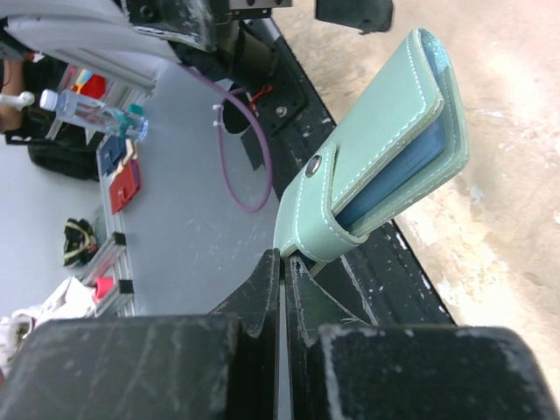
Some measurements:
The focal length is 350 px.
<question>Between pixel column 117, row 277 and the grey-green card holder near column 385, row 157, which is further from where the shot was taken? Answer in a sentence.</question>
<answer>Pixel column 117, row 277 is the more distant one.</answer>
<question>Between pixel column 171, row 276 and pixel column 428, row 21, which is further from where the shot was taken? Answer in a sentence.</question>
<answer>Pixel column 171, row 276 is the more distant one.</answer>
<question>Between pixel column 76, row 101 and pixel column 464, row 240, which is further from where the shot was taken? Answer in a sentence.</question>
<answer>Pixel column 76, row 101 is the more distant one.</answer>
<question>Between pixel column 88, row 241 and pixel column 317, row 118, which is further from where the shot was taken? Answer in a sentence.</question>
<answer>Pixel column 88, row 241 is the more distant one.</answer>
